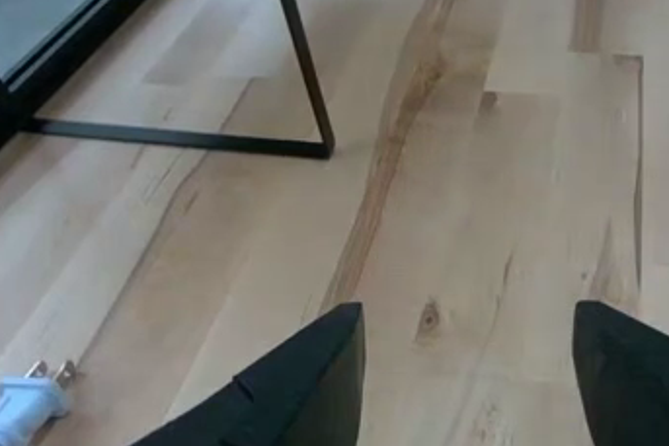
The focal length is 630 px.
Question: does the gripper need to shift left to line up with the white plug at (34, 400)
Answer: Yes.

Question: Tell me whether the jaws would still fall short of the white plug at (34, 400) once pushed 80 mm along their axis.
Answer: Yes.

